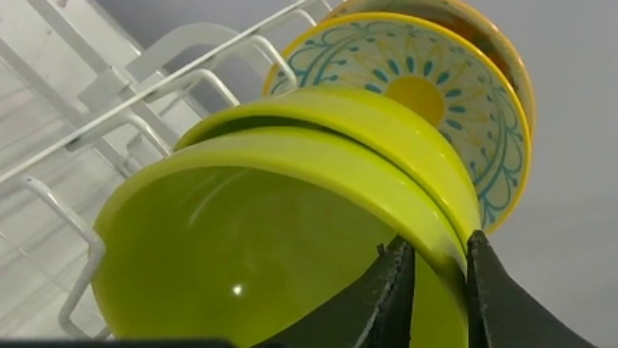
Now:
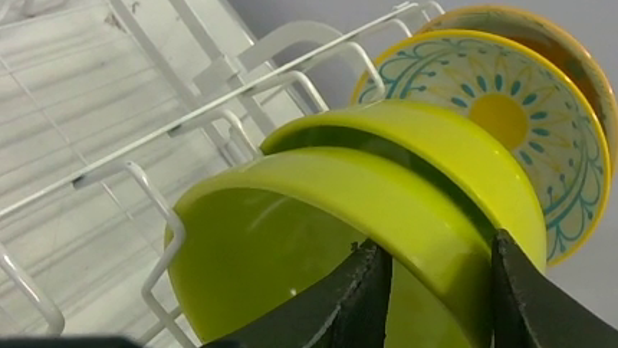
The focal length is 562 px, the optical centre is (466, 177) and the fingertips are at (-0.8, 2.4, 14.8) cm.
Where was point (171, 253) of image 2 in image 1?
[92, 268]
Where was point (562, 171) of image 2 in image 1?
[482, 145]
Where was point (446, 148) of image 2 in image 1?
[377, 128]
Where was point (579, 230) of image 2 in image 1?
[506, 199]
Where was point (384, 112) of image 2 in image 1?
[305, 98]
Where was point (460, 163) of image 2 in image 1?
[395, 142]
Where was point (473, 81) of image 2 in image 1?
[385, 65]
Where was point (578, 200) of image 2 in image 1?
[501, 170]
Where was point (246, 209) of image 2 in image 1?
[177, 208]
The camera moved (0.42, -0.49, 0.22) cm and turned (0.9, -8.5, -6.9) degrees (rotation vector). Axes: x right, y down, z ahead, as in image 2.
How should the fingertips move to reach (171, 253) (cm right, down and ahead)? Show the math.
In image 1: (92, 268)
Lens distortion: too large to triangulate
Estimated depth: about 17.0 cm
Right of the camera = (x - centre x) * depth / focal length = (171 - 466) * 17.0 / 562 = -8.9 cm
Down from the camera = (y - centre y) * depth / focal length = (253 - 177) * 17.0 / 562 = 2.3 cm
Offset = (right, down, depth) - fingertips = (-8.9, 2.3, 17.0) - (-0.8, 2.4, 14.8) = (-8.1, -0.1, 2.2) cm
If I closed now, would that point be between the fingertips? no
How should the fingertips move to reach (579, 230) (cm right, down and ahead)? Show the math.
In image 1: (506, 199)
Lens distortion: small
Without the rotation = (506, 199) rotated by (-0.9, 8.5, 6.9) degrees = (588, 218)
Parallax in y = 218 - 230 = -12 px
Pixels from centre = 218 - 177 = 41 px
Depth = (focal length * move down - pixels from centre * move ahead) / parallax = (562 * (-0.49) - 41 * 0.22) / (-12) = (-275.38 - 9.02) / (-12) = -284.4 / (-12) = 23.7 cm
Right of the camera = (x - centre x) * depth / focal length = (579 - 466) * 23.7 / 562 = 4.8 cm
Down from the camera = (y - centre y) * depth / focal length = (230 - 177) * 23.7 / 562 = 2.2 cm
Offset = (right, down, depth) - fingertips = (4.8, 2.2, 23.7) - (-0.8, 2.4, 14.8) = (5.6, -0.2, 8.9) cm
If I closed now, would that point be between the fingertips? no
